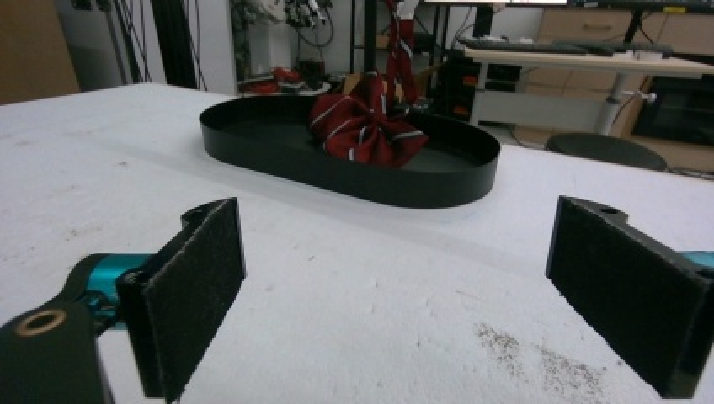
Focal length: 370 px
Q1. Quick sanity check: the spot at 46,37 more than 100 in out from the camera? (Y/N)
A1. N

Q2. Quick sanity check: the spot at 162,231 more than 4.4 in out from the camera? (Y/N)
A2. Y

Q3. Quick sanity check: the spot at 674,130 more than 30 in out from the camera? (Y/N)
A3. Y

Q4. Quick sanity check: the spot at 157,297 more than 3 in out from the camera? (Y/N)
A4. N

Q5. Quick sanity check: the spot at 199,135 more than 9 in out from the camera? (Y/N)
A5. Y

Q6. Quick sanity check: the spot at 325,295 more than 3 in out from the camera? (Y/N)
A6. Y

